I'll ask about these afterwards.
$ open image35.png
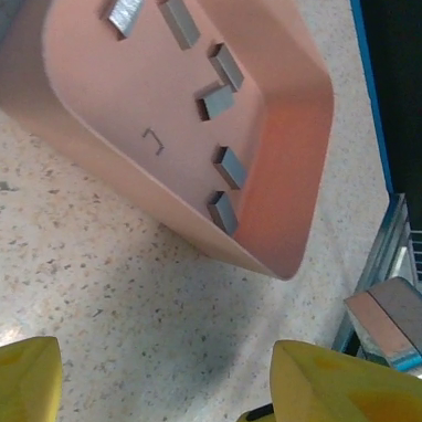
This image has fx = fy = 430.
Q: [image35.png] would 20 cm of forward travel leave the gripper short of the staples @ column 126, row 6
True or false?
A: false
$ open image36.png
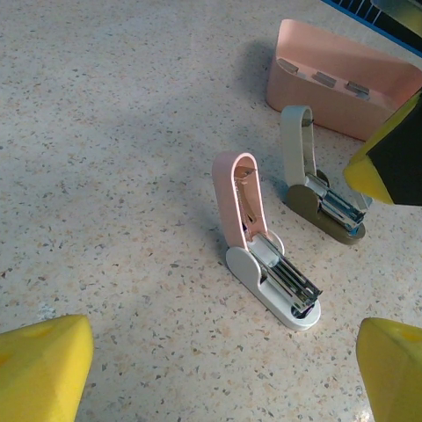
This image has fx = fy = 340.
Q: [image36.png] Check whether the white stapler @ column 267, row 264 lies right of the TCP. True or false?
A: true
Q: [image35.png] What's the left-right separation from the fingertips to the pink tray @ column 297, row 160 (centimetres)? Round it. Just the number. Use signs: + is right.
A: 8
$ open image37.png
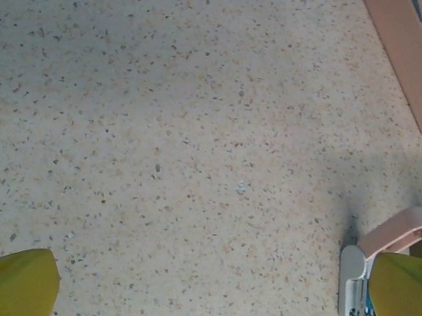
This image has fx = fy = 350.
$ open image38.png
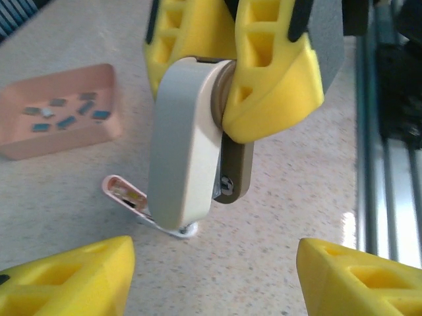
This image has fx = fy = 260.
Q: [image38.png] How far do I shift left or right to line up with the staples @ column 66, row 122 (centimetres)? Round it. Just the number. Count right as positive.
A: -23
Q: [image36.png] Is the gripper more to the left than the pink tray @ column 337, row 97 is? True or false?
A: true
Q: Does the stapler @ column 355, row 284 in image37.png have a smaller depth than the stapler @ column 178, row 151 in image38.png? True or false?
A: false
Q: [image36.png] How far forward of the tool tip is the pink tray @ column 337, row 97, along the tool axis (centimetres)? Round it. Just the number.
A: 26
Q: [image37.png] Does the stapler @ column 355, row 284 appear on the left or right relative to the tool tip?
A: right
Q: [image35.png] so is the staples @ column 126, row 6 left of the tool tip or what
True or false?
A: true
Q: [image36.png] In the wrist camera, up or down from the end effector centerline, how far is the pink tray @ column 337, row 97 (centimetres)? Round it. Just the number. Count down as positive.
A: -2
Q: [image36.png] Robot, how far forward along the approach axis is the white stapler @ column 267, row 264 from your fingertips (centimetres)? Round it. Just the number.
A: 10
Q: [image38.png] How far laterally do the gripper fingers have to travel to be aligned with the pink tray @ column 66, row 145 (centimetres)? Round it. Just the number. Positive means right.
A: -21
